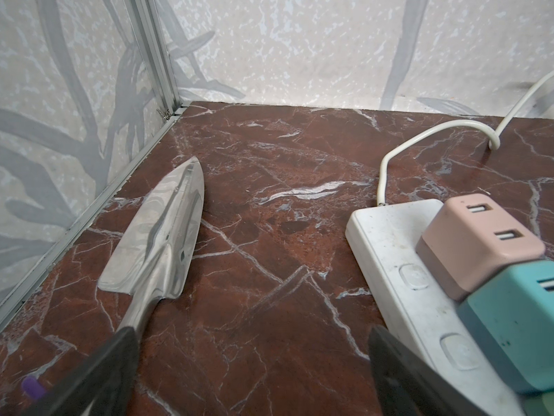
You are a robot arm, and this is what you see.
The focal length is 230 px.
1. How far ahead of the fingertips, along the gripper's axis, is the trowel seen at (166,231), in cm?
11.2 centimeters
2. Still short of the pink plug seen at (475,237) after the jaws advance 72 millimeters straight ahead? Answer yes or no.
no
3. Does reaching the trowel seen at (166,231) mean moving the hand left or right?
left
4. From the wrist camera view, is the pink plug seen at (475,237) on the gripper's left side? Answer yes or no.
no
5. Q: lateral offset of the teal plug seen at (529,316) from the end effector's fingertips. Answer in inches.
4.6 inches to the right
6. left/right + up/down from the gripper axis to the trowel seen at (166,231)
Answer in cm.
7.6 centimeters to the left, then 2.3 centimeters down
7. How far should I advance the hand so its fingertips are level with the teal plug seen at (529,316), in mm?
6 millimeters
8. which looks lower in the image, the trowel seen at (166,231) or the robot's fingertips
the robot's fingertips
